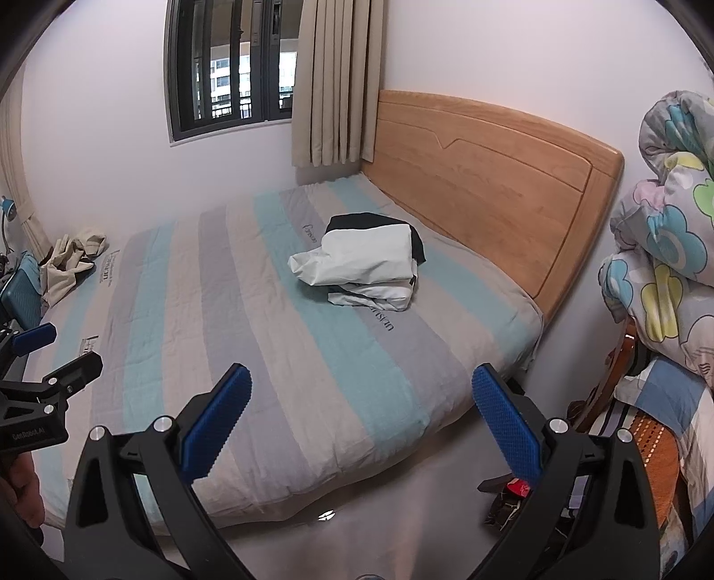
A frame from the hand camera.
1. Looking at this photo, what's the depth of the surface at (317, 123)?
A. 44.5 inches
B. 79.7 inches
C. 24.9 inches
A. 44.5 inches
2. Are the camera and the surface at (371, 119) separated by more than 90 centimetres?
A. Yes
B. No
A. Yes
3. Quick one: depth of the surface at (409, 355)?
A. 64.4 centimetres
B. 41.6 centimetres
A. 64.4 centimetres
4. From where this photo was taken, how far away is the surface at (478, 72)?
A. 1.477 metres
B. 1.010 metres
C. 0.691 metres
C. 0.691 metres
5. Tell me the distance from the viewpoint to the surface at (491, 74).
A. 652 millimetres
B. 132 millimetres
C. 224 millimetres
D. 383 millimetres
A. 652 millimetres
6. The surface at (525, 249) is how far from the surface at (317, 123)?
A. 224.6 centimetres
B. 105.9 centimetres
B. 105.9 centimetres
